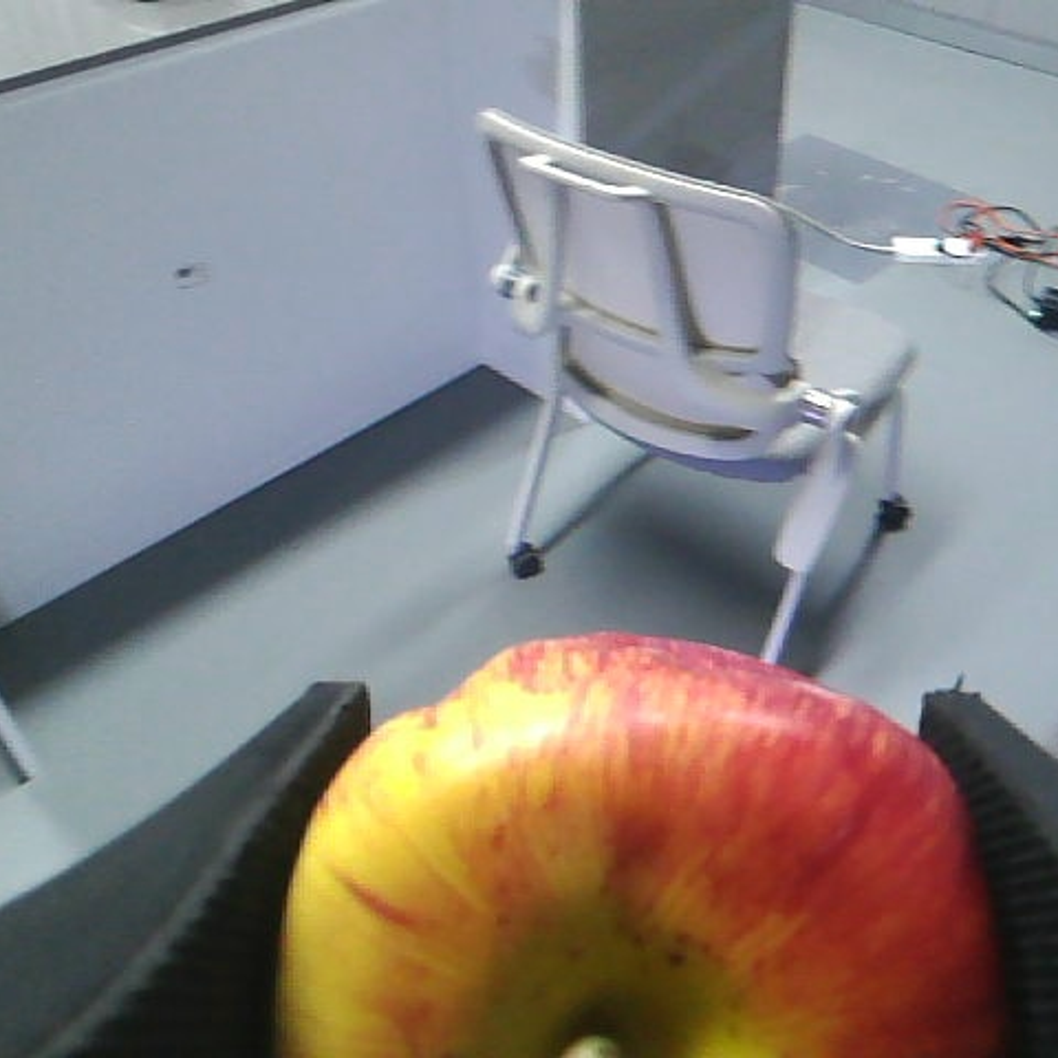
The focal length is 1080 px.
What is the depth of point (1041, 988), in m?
0.09
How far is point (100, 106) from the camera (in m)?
1.52
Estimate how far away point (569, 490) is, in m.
2.02
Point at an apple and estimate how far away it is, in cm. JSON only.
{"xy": [644, 847], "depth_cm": 9.1}
